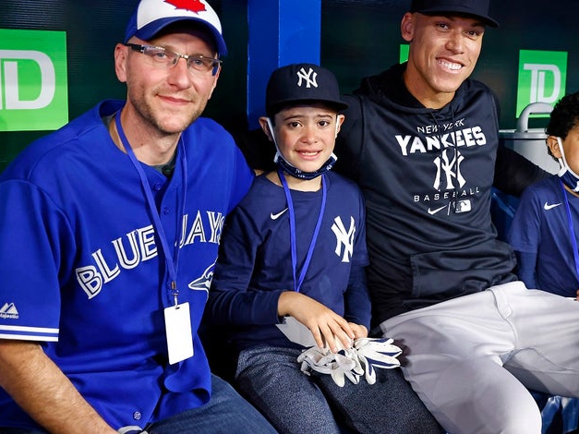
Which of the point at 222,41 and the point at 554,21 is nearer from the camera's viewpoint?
the point at 222,41

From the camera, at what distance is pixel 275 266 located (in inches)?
76.1

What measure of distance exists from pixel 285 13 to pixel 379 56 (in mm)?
687

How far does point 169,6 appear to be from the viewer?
151 centimetres

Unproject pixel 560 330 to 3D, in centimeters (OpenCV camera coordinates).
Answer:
(71, 30, 209)

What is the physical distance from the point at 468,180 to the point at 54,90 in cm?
117

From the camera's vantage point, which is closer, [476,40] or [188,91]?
[188,91]

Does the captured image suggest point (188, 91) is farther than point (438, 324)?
No

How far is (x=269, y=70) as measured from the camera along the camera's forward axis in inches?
95.0

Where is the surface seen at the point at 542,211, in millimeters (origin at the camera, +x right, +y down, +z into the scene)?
(743, -15, 2353)

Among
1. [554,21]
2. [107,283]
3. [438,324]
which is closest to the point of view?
[107,283]

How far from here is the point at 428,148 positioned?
2157 mm

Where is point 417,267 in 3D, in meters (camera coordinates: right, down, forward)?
(0.33, 0.13, 2.11)

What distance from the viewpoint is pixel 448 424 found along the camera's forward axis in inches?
71.8

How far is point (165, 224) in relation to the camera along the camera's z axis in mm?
1598

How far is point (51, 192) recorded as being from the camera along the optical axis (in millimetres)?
1425

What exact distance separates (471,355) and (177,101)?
91 centimetres

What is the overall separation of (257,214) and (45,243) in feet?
2.03

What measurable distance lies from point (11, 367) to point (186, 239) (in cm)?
42

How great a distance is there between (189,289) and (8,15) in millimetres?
1008

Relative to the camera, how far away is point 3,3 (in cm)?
218

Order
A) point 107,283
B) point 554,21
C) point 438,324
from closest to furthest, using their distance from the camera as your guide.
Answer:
point 107,283
point 438,324
point 554,21

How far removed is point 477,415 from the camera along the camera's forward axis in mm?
1750
